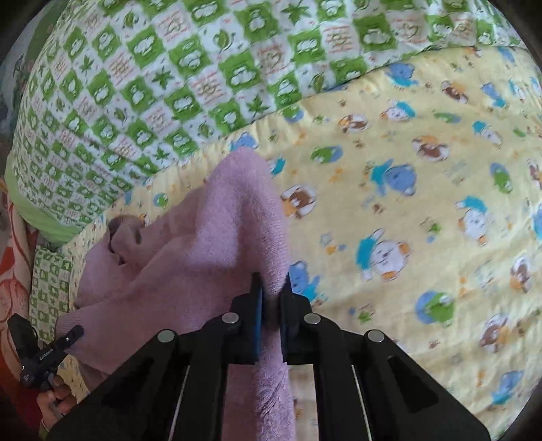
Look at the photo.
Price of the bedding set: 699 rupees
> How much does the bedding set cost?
699 rupees
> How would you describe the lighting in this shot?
Soft and fairly dim
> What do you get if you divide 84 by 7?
84 divided by 7 is 12.
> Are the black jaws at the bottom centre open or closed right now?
The jaws at the bottom centre are closed.
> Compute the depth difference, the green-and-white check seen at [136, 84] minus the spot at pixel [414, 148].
By about 3.8 cm.
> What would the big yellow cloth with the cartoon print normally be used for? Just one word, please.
Bedding
